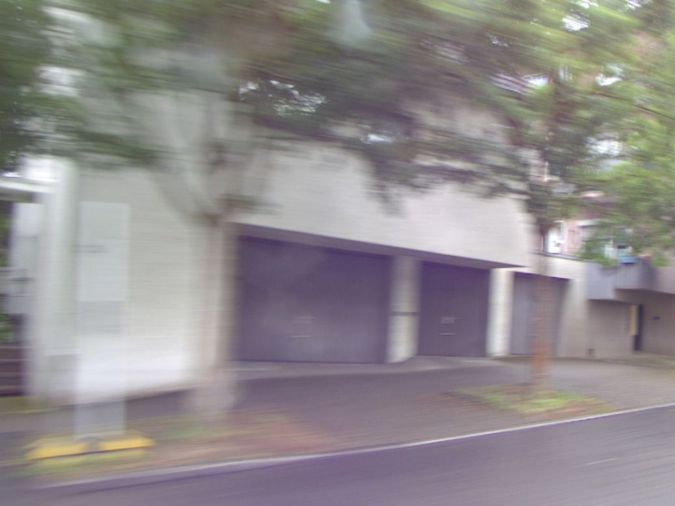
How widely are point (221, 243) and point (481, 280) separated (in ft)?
32.2

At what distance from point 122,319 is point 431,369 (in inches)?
228

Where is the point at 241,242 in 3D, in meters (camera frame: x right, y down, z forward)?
(-1.88, -0.17, 13.07)

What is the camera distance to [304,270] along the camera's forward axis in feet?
45.2

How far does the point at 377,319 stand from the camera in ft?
48.0

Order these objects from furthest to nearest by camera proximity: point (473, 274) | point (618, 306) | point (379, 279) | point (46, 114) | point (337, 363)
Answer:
point (618, 306) > point (473, 274) > point (379, 279) > point (337, 363) > point (46, 114)

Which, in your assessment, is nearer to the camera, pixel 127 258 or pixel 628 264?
pixel 127 258

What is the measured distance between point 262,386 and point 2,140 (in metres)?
5.12

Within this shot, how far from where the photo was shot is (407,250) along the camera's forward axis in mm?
14687

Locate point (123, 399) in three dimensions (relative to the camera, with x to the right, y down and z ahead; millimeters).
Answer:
(-3260, 2189, 10115)

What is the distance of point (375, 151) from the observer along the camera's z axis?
28.0ft

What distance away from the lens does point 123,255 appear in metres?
10.5

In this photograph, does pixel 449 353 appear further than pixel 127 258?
Yes

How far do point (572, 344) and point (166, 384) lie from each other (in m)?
11.6

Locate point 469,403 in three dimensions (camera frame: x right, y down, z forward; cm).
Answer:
(203, 221, 952)

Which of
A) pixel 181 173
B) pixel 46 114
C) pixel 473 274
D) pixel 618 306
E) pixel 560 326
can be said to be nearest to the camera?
pixel 46 114

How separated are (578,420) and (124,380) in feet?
22.8

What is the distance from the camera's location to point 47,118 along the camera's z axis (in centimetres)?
704

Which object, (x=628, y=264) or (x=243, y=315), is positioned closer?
(x=243, y=315)

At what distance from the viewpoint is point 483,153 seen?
29.3 feet

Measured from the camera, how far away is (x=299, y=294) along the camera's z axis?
44.9 feet

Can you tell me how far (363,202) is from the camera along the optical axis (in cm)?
1279

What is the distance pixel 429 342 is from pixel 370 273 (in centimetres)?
233
